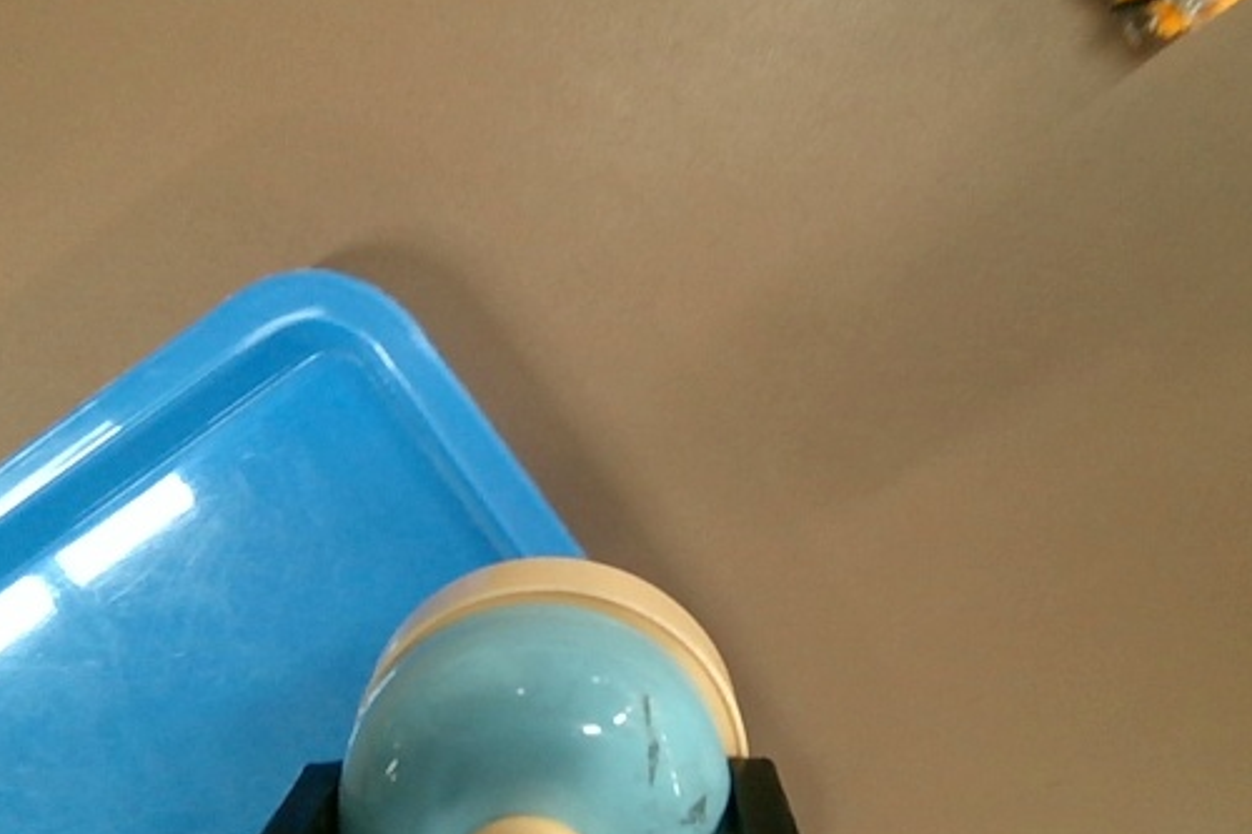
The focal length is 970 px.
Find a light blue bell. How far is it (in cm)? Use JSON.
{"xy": [539, 807], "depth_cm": 12.6}
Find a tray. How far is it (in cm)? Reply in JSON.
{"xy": [98, 624], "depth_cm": 31.1}
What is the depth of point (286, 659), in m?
0.32
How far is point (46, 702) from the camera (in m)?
0.31
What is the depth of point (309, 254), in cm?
29.9
